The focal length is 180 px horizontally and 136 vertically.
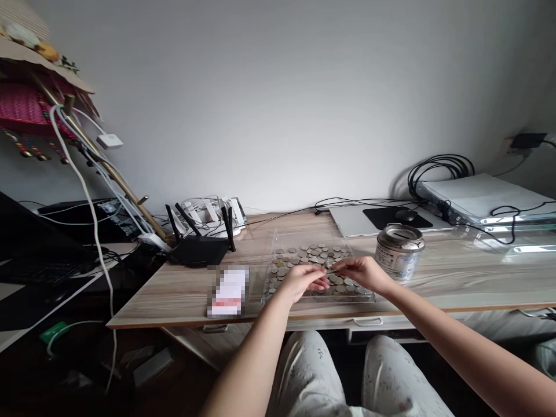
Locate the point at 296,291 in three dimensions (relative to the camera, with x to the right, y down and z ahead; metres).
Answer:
(0.039, 0.220, 0.363)

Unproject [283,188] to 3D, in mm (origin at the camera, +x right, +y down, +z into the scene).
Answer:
(44, -191, 1302)

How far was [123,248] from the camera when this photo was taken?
885mm

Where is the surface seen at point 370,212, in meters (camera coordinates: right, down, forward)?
(0.380, 0.023, 0.720)

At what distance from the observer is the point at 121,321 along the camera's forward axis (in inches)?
18.04

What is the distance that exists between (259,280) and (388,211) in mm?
579

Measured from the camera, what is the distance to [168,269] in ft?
1.997

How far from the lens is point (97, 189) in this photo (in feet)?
2.995

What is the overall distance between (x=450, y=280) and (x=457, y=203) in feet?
1.323

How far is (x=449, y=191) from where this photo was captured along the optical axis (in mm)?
687

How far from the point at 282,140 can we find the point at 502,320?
4.995 ft

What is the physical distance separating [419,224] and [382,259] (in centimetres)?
32.0

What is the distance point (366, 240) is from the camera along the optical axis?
0.541 meters

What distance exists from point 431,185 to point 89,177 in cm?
154.3

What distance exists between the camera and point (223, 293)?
0.469m

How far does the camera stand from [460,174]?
0.788 m

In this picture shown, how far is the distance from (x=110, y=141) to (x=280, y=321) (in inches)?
33.02

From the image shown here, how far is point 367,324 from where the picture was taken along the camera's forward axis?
0.456 m
